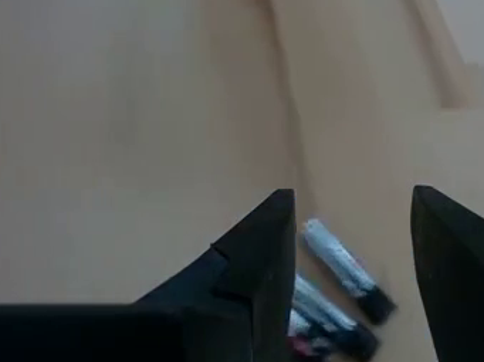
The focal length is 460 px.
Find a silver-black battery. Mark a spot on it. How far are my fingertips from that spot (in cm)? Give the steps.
Where the fingertips would meet: at (345, 206), depth ~ 10.9 cm
Silver-black battery: at (358, 283), depth ~ 16.3 cm
Ahead = object depth - fingertip depth = 16.3 - 10.9 = 5.4 cm
Right of the fingertips ~ 1.0 cm
Down from the fingertips ~ 3.6 cm
Total distance = sqrt(ahead**2 + right**2 + down**2) = sqrt(5.4**2 + 1.0**2 + 3.6**2) = 6.6 cm
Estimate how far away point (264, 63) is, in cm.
21.4
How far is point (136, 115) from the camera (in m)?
0.188
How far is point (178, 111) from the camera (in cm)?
19.3
